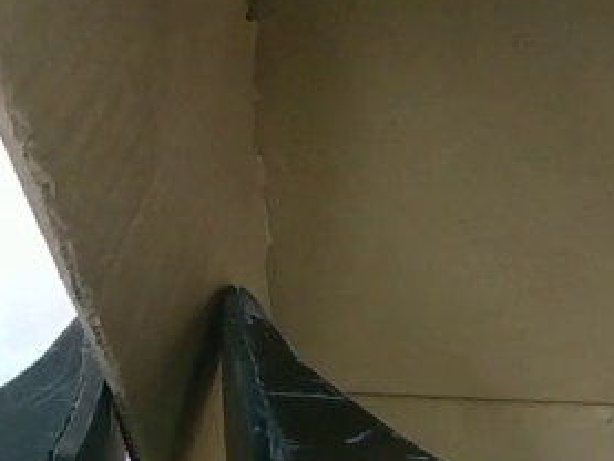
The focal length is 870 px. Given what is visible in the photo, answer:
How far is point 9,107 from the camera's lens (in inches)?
2.89

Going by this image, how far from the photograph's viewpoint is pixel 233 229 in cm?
14.2

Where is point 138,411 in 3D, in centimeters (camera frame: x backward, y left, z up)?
(-11.2, 2.2, -2.4)

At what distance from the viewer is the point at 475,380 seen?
195mm

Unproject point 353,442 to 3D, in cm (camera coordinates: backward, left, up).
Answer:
(-8.5, -0.4, -2.0)

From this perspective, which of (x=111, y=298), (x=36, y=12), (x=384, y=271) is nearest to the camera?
(x=36, y=12)

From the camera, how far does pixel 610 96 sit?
0.149 metres

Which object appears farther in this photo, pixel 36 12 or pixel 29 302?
pixel 29 302

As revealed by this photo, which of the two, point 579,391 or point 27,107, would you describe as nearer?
point 27,107

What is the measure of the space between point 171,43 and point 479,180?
73 mm

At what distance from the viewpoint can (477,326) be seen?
7.23 inches

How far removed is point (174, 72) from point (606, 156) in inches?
3.28

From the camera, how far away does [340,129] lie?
0.498 ft

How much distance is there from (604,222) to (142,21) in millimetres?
102

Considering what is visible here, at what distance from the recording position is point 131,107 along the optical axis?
96 millimetres

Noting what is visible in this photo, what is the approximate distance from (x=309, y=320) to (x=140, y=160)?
0.290ft

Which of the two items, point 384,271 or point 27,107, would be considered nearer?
point 27,107

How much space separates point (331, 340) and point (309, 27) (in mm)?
73

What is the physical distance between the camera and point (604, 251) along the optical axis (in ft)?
0.559

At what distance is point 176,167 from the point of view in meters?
0.112

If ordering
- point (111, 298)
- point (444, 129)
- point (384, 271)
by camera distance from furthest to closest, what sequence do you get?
point (384, 271) → point (444, 129) → point (111, 298)

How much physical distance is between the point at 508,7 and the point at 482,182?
1.33 inches

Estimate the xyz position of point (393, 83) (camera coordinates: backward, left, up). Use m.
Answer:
(-0.146, -0.014, 0.024)
